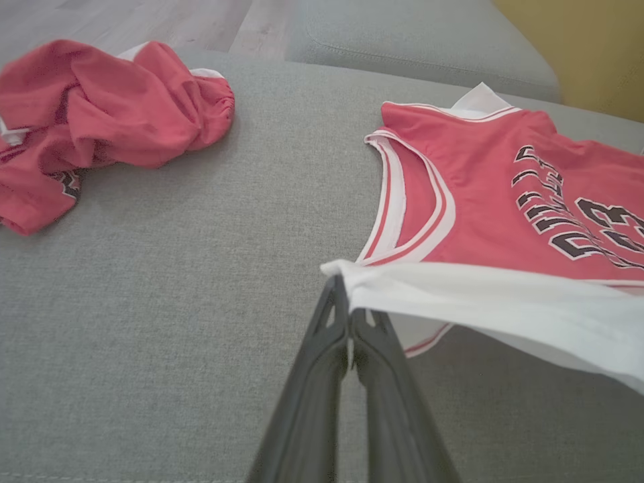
At what distance from the camera does point column 86, row 192 appear? 0.259 metres
Is distance camera to point column 52, row 439 smaller than 0.4 metres? (yes/no) yes
please estimate depth for point column 189, row 60 0.417 metres
What's the camera depth reading for point column 22, row 335? 0.196 metres
Point column 190, row 33 is how far from the camera? 1.342 metres
Report the depth value at point column 44, row 205. 0.230 metres
